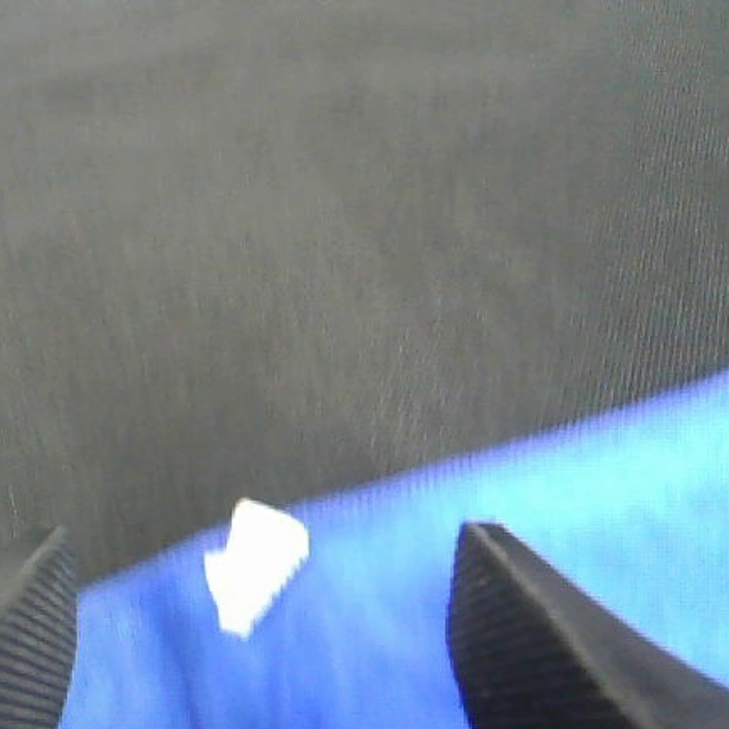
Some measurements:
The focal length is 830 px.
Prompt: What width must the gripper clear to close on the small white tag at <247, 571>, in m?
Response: 0.018 m.

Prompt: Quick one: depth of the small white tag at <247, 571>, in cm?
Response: 20.3 cm.

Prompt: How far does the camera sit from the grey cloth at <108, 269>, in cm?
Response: 27.9 cm.

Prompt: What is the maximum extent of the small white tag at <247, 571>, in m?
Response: 0.030 m.

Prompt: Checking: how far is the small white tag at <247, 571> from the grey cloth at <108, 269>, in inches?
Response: 4.8 in.

